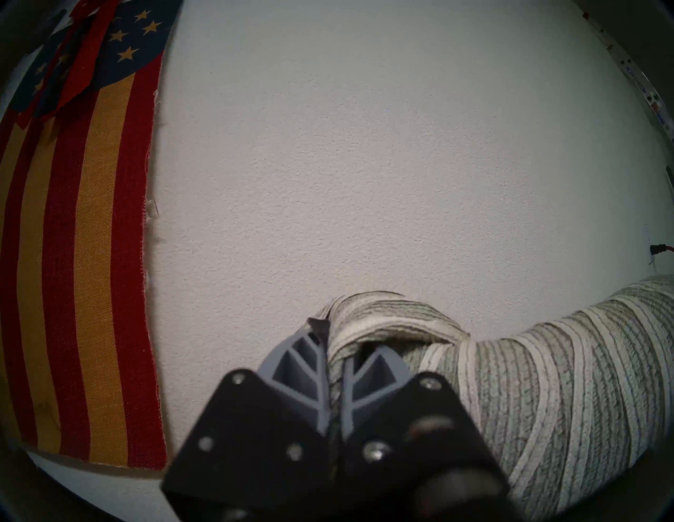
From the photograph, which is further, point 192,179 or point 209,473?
point 192,179

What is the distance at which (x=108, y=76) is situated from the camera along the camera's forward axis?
270 mm

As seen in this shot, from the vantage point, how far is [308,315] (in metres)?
0.283

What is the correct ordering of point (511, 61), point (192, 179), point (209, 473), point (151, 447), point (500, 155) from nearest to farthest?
1. point (209, 473)
2. point (151, 447)
3. point (192, 179)
4. point (500, 155)
5. point (511, 61)

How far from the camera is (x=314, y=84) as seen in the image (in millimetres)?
340

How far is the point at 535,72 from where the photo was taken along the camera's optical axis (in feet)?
1.595

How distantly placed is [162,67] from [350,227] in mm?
352

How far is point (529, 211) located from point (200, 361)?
1.674 feet

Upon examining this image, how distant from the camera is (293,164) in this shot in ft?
1.023

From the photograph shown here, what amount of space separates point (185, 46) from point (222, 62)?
71 mm

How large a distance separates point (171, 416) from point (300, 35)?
54.0cm

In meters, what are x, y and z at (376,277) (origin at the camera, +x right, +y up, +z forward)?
(0.051, -0.021, 0.308)

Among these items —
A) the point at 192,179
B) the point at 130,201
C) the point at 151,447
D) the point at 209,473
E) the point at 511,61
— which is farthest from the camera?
the point at 511,61

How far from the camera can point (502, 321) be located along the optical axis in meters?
0.334

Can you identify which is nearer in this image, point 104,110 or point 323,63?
point 104,110

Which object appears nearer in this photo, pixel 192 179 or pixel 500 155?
pixel 192 179

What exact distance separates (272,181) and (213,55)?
22.3 centimetres

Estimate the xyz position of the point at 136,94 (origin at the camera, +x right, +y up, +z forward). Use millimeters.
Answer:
(-258, 215, 274)

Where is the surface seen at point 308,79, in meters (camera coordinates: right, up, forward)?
(-0.037, 0.257, 0.340)

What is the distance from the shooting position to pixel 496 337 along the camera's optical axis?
327mm

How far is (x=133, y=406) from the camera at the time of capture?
0.217 meters

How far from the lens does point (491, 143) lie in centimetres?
39.3

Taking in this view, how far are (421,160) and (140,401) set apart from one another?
44.5cm
